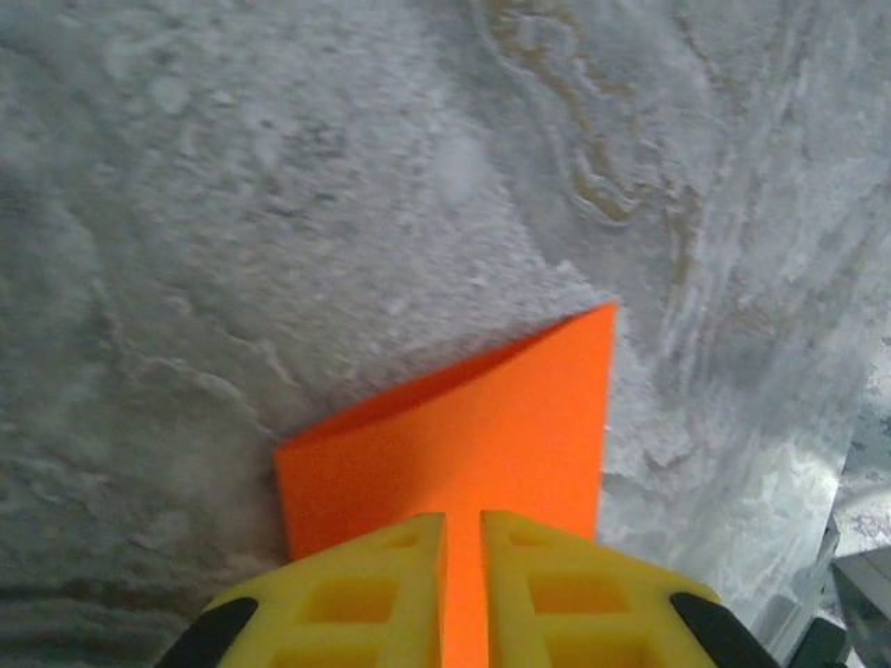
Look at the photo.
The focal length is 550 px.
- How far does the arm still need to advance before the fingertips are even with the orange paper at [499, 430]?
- Approx. 3.2 centimetres.
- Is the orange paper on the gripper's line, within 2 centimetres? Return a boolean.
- True
